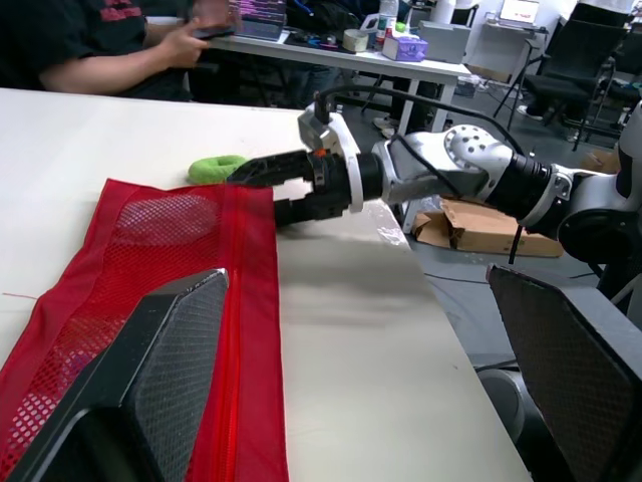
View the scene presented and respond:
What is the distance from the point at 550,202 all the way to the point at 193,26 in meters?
1.051

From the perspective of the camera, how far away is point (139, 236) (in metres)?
0.338

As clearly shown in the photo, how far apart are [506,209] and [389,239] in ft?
0.375

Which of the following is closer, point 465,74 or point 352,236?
point 352,236

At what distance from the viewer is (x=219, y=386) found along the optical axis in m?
0.239

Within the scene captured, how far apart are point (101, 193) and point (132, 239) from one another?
8.8 cm

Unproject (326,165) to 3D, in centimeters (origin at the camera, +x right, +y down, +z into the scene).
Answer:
(0.3, -6.9, 34.7)

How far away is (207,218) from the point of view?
35.3 centimetres

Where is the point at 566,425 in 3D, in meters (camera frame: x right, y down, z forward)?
(0.045, 0.033, 0.072)

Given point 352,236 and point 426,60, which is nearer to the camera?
point 352,236

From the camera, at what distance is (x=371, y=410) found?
258mm

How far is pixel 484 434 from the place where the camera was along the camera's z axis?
0.842 ft

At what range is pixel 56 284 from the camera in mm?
296

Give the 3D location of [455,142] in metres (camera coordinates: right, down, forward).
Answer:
(0.121, -0.092, 0.359)

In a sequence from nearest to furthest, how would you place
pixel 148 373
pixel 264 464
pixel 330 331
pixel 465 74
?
pixel 148 373
pixel 264 464
pixel 330 331
pixel 465 74

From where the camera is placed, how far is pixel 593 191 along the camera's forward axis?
332 mm

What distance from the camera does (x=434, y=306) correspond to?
1.118 feet

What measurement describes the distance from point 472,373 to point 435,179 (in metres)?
0.164

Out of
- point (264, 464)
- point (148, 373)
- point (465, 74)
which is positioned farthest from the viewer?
point (465, 74)

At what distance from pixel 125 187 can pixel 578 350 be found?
0.415 metres

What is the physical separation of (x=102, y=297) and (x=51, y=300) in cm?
3.4

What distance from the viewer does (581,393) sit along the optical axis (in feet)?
0.221
